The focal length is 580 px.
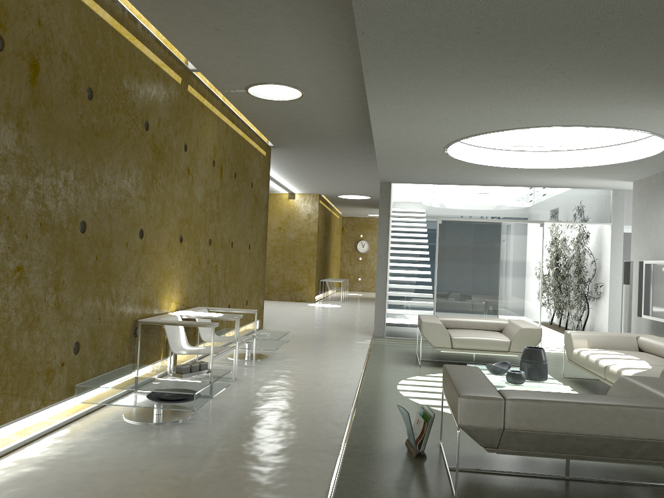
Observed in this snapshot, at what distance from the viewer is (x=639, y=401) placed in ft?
10.3

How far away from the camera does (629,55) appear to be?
3.75m

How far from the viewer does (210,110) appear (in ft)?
23.2

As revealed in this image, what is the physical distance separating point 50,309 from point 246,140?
5.32 m

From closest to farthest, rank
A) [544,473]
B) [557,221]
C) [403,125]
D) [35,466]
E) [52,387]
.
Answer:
[35,466]
[544,473]
[52,387]
[403,125]
[557,221]

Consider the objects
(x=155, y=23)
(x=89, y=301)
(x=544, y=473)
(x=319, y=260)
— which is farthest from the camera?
(x=319, y=260)

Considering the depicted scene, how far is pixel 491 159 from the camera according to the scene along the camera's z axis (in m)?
7.96

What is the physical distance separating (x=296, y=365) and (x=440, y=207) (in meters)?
4.35

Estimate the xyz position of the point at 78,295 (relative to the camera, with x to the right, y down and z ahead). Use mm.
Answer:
(-1879, 344, 4268)

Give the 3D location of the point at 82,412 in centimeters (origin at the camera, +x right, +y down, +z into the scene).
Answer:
(-192, 126, 443)

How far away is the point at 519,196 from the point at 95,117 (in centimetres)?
739

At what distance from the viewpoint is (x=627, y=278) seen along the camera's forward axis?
828 cm

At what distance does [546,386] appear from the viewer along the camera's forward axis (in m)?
5.37

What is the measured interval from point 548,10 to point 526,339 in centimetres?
477

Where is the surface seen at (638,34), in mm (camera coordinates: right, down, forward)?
(1822, -1274, 3419)

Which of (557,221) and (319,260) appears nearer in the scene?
(557,221)

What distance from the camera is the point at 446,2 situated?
311 cm

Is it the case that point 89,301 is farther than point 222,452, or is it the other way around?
point 89,301

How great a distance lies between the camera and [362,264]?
25.2 metres

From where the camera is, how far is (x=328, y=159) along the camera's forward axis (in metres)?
11.5

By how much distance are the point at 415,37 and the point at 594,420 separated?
8.09ft

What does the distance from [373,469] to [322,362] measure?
146 inches

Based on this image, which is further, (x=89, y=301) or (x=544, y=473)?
(x=89, y=301)
